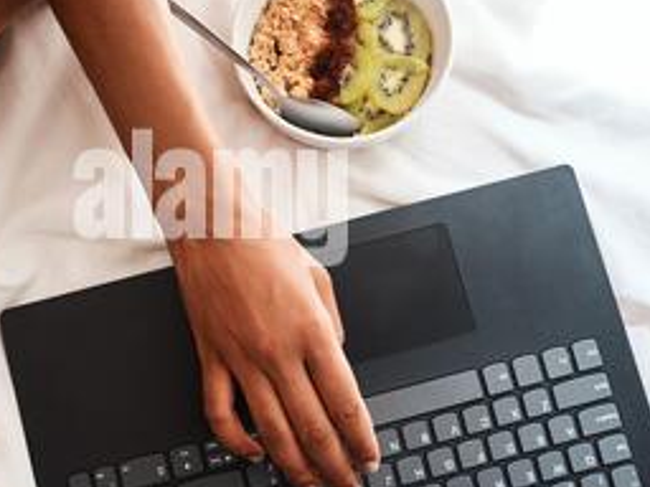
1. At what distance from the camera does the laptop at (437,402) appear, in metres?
The laptop at (437,402) is at a depth of 1.093 m.
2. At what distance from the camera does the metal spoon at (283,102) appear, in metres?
The metal spoon at (283,102) is at a depth of 1.125 m.
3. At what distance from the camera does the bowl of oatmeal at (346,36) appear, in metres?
The bowl of oatmeal at (346,36) is at a depth of 1.134 m.
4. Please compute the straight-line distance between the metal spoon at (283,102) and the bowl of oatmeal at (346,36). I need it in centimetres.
Going straight from the metal spoon at (283,102) to the bowl of oatmeal at (346,36) covers 5.7 cm.
